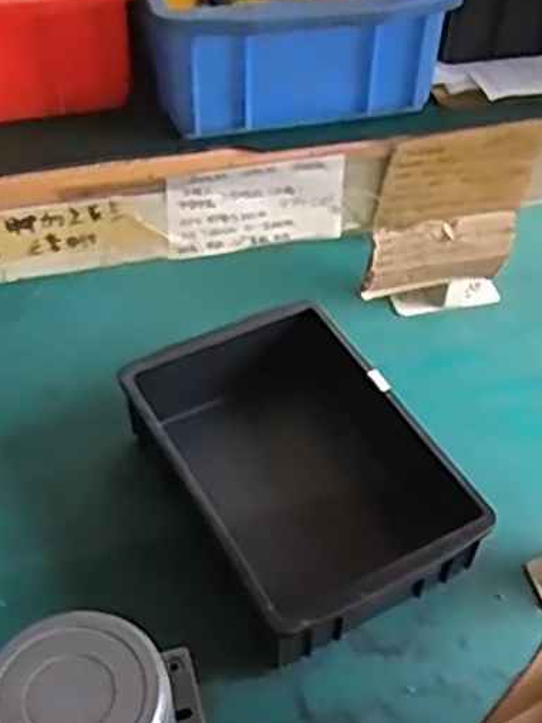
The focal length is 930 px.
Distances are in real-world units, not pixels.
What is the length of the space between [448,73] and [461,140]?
0.035 m

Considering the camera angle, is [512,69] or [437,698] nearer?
[512,69]

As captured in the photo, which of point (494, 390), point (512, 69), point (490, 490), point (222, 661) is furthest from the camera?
point (494, 390)

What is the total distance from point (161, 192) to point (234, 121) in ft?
0.148

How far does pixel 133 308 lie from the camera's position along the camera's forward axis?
3.208 ft

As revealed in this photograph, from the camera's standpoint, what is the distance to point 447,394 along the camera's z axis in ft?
3.036

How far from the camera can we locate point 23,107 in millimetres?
415

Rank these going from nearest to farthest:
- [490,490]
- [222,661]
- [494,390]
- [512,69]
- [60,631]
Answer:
[60,631] → [512,69] → [222,661] → [490,490] → [494,390]

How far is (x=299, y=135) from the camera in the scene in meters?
0.429

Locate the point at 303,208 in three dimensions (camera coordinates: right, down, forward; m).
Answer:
(0.016, -0.073, 0.449)

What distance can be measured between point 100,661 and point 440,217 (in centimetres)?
26.6

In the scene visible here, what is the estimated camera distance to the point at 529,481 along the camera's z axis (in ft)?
2.788

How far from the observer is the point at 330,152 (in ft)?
1.394

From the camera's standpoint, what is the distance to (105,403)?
2.952 feet

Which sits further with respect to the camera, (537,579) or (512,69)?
(537,579)

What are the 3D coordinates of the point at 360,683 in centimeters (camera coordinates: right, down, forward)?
(6.9, 24.9, 70.9)

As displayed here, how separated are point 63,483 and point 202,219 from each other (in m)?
0.459

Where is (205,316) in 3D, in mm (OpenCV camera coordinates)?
(-67, -46, 968)

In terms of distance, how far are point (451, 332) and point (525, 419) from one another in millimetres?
133

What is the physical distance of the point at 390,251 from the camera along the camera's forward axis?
0.475 m

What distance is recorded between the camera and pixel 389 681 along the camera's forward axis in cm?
71.4

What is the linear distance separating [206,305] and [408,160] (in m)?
0.557

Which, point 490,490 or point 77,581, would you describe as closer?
point 77,581
